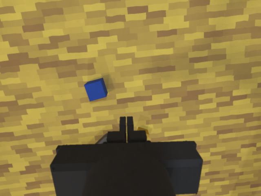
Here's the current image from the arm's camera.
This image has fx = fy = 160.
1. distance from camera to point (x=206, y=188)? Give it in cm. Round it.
40 centimetres
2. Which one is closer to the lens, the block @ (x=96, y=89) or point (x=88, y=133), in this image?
the block @ (x=96, y=89)
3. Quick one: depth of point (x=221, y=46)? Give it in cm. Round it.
31 centimetres
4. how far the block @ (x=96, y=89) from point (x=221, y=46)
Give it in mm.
244 millimetres
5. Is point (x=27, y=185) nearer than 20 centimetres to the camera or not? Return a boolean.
false
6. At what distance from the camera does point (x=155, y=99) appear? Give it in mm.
330 millimetres
